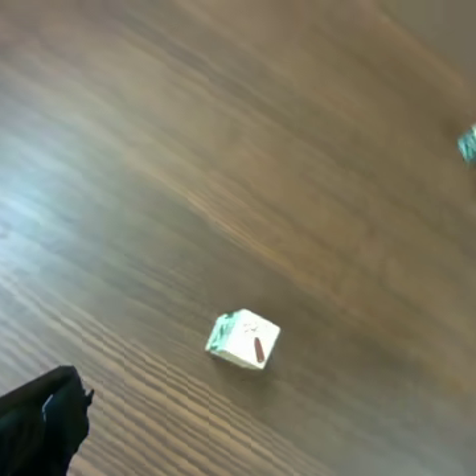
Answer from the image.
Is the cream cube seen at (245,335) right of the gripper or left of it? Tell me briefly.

From what I can see, left.

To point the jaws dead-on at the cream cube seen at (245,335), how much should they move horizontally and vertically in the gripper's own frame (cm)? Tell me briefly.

The gripper should go 3.2 cm left and 10.9 cm down.

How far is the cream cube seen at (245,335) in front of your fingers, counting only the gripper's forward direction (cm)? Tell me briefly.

Something like 15.5 cm.

